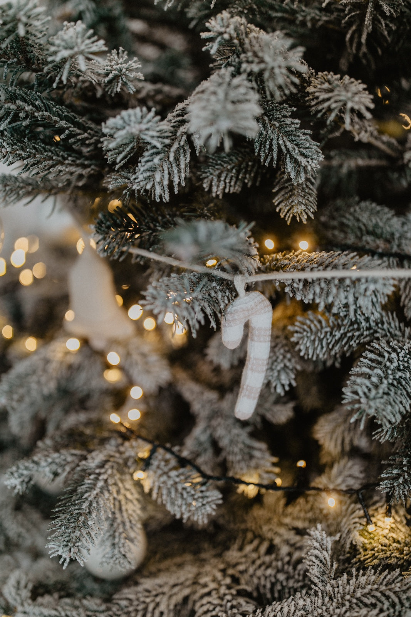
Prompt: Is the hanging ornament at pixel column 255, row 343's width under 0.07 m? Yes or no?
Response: yes

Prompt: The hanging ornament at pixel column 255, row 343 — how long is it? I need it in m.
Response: 0.102

